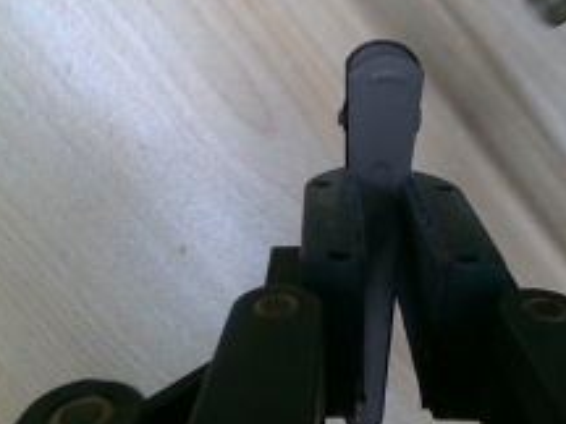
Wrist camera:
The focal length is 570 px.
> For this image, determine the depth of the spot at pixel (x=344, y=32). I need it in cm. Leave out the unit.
14.1
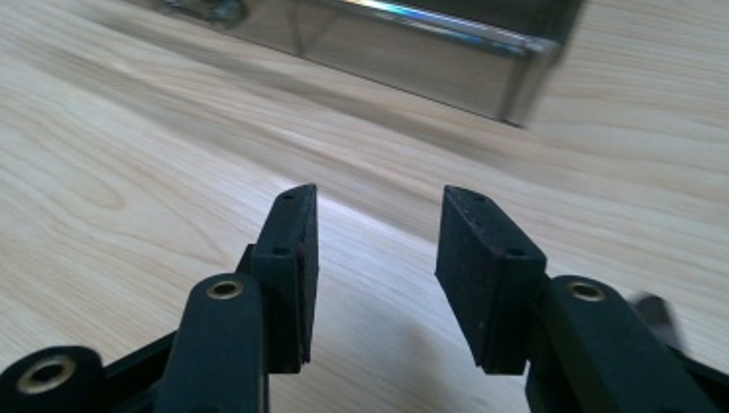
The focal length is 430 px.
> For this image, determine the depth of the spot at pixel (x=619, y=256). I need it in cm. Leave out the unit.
13.8
